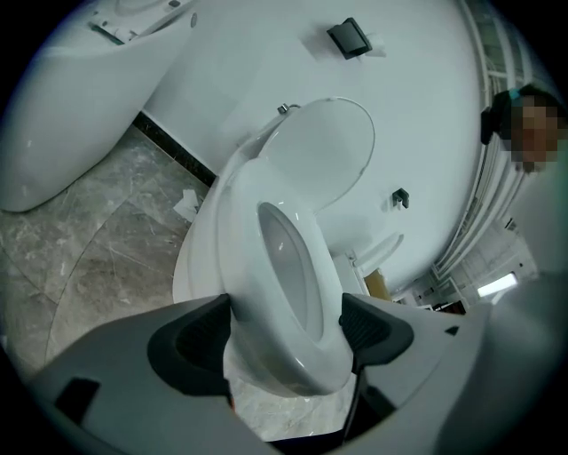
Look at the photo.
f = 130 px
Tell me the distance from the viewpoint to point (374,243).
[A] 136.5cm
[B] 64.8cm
[A]
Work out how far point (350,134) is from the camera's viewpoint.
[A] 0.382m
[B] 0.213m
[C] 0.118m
[A]
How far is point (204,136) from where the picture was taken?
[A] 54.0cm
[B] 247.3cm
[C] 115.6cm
[A]
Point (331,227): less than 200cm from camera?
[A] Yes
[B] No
[A]
